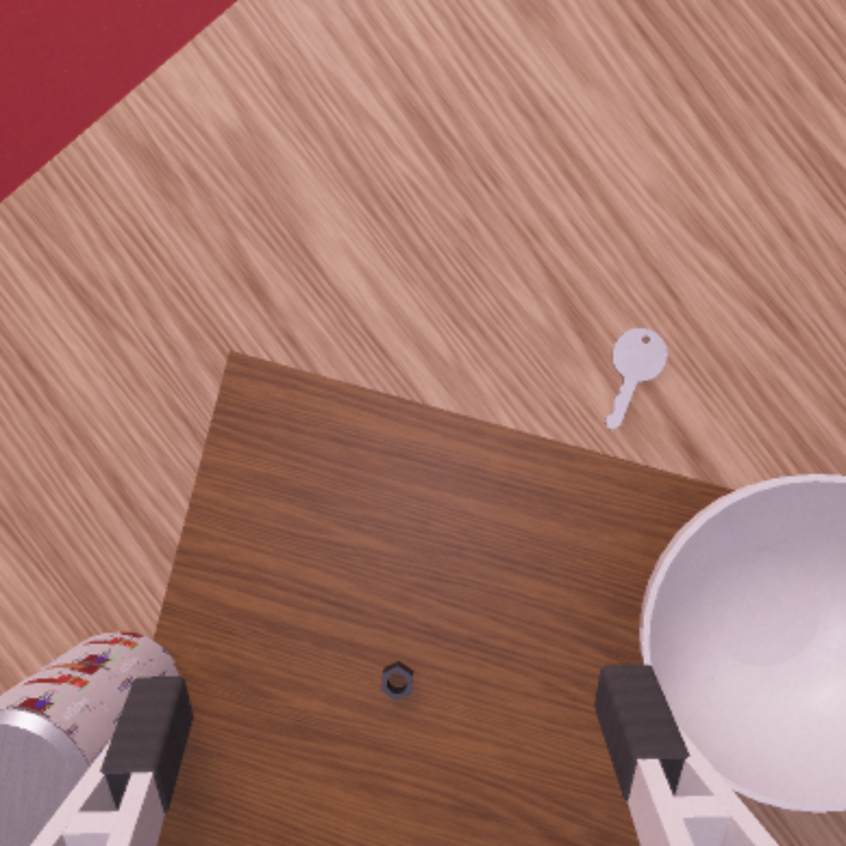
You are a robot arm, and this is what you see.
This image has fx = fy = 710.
Q: What is the forward (approach-axis) distance from the jaw tips to the nut in inches? Roughly is fine. Tell me briefly.
A: Around 7 in to go.
Q: Which way is the key, left or right of the gripper jaws? Tell me briefly.
A: Easy: right.
Q: Break down the path from the hand to the can into its three gripper-frame parts. [inches] Roughly is fine. Reply in plain English.
A: 6 in left, 6 in down and 4 in forward, relative to the hand.
Q: In 3D, how far are the fingertips from the bowl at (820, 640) in inches? Roughly is fine. Tell me briefly.
A: 13 in.
Q: distance from fingertips to the point at (697, 29) in inches? Roughly is fine. Tell me briefly.
A: 15 in in a straight line.
Q: how much further forward from the fingertips to the key
[inches] Roughly is fine. Tell me briefly.
A: The key: 10 in.
